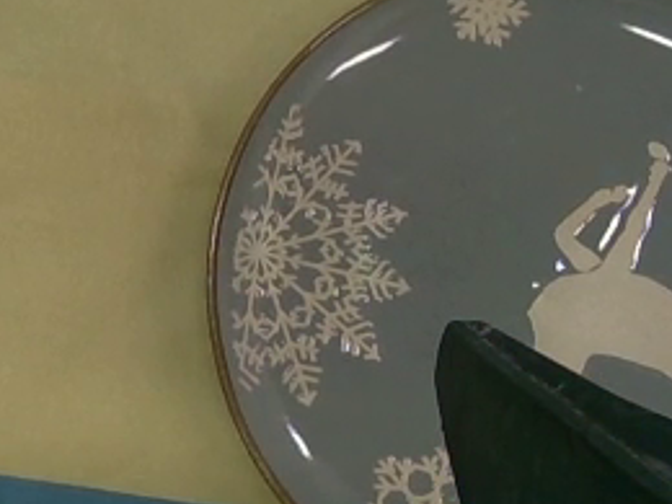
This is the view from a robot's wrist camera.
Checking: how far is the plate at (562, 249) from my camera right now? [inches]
13.4
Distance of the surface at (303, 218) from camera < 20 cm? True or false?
False
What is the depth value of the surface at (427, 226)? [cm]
33.6
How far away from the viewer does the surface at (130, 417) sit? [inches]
12.7
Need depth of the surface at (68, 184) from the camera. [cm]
32.9
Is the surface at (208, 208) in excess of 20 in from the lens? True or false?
False
